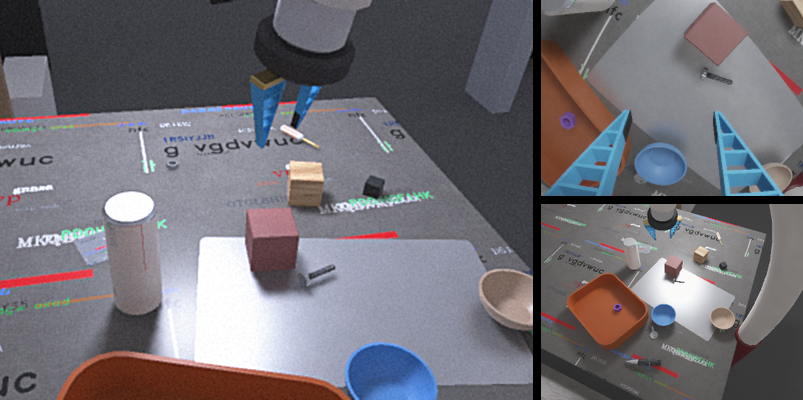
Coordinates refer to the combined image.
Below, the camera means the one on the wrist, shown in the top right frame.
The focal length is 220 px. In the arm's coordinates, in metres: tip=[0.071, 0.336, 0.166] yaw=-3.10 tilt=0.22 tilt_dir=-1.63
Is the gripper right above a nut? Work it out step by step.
Nut: at (567, 122)
Where the gripper would land: (680, 49)
Gap right in the image ≈ -0.200 m
Gap up in the image ≈ -0.123 m
Image right, in the arm's axes = (cos(yaw), sin(yaw)) = (cos(-3.10), sin(-3.10)) = (-0.999, -0.042)
Image up, in the arm's axes = (-sin(yaw), cos(yaw)) = (0.042, -0.999)
Move = gap right × image right + gap up × image up = -0.200 × (-0.999, -0.042) + (-0.123) × (0.042, -0.999) = (0.195, 0.131) m
Target = tip + move = (0.071, 0.336) + (0.195, 0.131) = (0.266, 0.467) m
Distance to move = √(0.195² + 0.131²) = 0.235 m
Lined up (within 0.02 m)? 0.235 ≥ 0.02, so no
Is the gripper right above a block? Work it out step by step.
Block: at (715, 33)
Where the gripper would land: (680, 49)
Gap right in the image ≈ 0.043 m
Gap up in the image ≈ 0.030 m
Image right, in the arm's axes = (cos(yaw), sin(yaw)) = (cos(-3.10), sin(-3.10)) = (-0.999, -0.042)
Image up, in the arm's axes = (-sin(yaw), cos(yaw)) = (0.042, -0.999)
Move = gap right × image right + gap up × image up = 0.043 × (-0.999, -0.042) + 0.030 × (0.042, -0.999) = (-0.042, -0.032) m
Target = tip + move = (0.071, 0.336) + (-0.042, -0.032) = (0.029, 0.304) m
Distance to move = √((-0.042)² + (-0.032)²) = 0.053 m
Lined up (within 0.02 m)? 0.053 ≥ 0.02, so no
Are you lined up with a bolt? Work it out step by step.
Bolt: at (714, 77)
Where the gripper would land: (680, 49)
Gap right in the image ≈ 0.050 m
Gap up in the image ≈ -0.038 m
Image right, in the arm's axes = (cos(yaw), sin(yaw)) = (cos(-3.10), sin(-3.10)) = (-0.999, -0.042)
Image up, in the arm's axes = (-sin(yaw), cos(yaw)) = (0.042, -0.999)
Move = gap right × image right + gap up × image up = 0.050 × (-0.999, -0.042) + (-0.038) × (0.042, -0.999) = (-0.052, 0.036) m
Target = tip + move = (0.071, 0.336) + (-0.052, 0.036) = (0.019, 0.372) m
Distance to move = √((-0.052)² + 0.036²) = 0.063 m
Lined up (within 0.02 m)? 0.063 ≥ 0.02, so no
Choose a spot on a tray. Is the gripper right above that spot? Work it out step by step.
Tray: at (541, 108)
Where the gripper would land: (680, 49)
Gap right in the image ≈ -0.254 m
Gap up in the image ≈ -0.100 m
Image right, in the arm's axes = (cos(yaw), sin(yaw)) = (cos(-3.10), sin(-3.10)) = (-0.999, -0.042)
Image up, in the arm's axes = (-sin(yaw), cos(yaw)) = (0.042, -0.999)
Move = gap right × image right + gap up × image up = -0.254 × (-0.999, -0.042) + (-0.100) × (0.042, -0.999) = (0.250, 0.111) m
Target = tip + move = (0.071, 0.336) + (0.250, 0.111) = (0.321, 0.447) m
Distance to move = √(0.250² + 0.111²) = 0.274 m
Lined up (within 0.02 m)? 0.274 ≥ 0.02, so no
